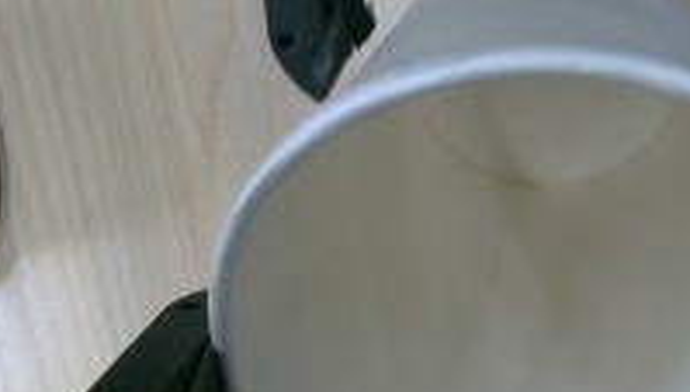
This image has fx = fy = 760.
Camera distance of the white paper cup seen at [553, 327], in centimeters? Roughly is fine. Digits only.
11

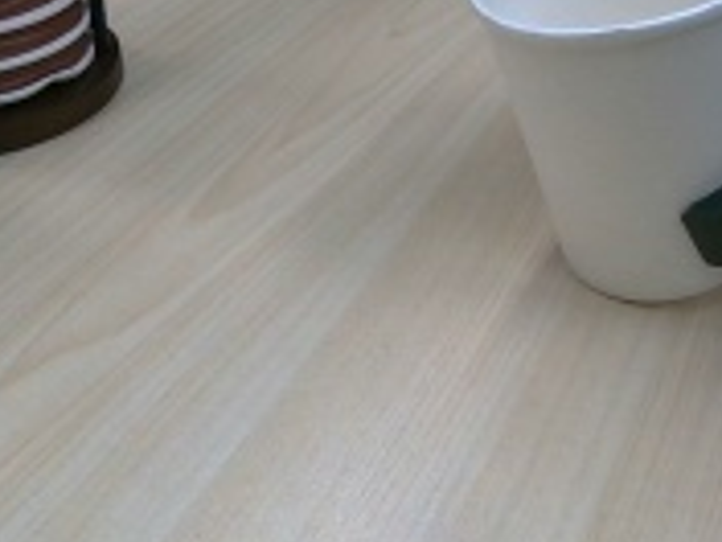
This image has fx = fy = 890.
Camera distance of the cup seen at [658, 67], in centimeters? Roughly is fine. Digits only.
20

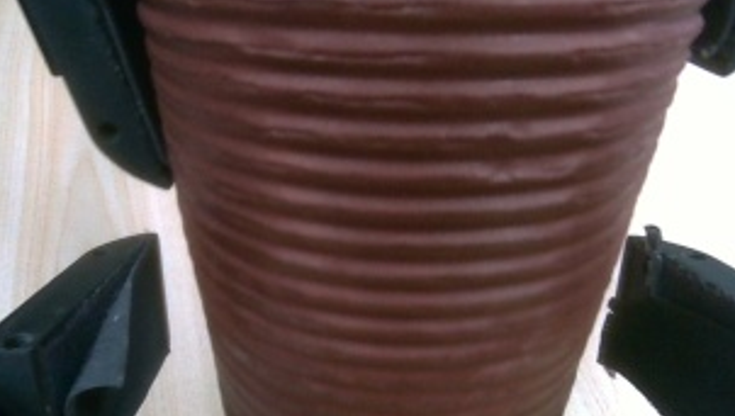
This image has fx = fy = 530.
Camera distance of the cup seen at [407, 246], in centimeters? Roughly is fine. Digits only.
5

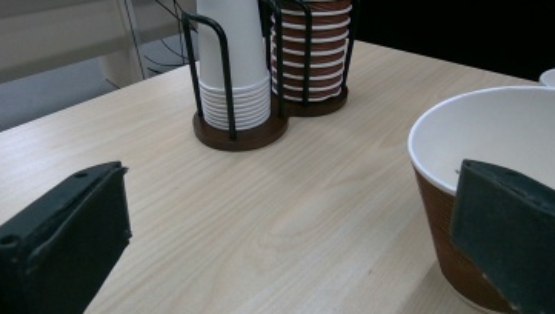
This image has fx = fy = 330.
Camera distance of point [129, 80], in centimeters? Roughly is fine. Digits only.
170

